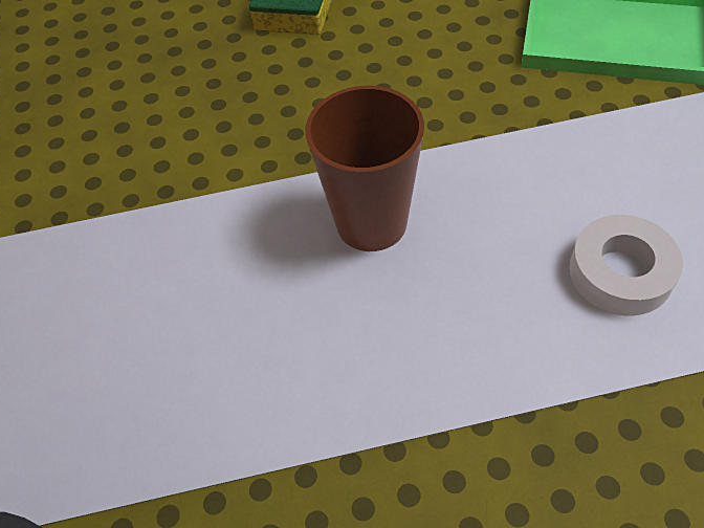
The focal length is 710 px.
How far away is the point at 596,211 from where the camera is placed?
1.589 ft

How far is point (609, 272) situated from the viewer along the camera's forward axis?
0.43 metres

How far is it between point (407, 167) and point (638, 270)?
0.17 metres

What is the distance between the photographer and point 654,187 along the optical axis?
0.49 m

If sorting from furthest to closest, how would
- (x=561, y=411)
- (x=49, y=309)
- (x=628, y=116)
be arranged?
1. (x=628, y=116)
2. (x=49, y=309)
3. (x=561, y=411)

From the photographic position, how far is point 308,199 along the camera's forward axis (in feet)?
1.67

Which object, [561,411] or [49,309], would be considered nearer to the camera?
[561,411]

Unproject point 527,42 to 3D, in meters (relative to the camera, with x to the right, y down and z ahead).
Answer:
(0.140, -0.177, 0.568)

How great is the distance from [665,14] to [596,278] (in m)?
0.29

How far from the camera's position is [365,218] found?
0.44 metres

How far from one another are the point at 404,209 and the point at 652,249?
0.510ft

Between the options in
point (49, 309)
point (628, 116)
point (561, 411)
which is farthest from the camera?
point (628, 116)

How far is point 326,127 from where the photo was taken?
0.44 meters

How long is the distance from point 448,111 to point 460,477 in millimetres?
283

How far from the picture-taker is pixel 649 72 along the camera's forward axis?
0.55 meters

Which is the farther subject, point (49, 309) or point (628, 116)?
point (628, 116)

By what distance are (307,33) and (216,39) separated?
80mm

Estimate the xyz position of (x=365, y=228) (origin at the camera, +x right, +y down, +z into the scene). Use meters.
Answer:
(0.008, -0.022, 0.452)

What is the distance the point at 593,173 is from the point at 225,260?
264mm

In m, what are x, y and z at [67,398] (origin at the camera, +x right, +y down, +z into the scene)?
(-0.173, 0.082, 0.433)

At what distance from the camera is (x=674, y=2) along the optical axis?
0.60m

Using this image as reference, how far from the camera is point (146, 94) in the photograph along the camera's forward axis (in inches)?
23.00
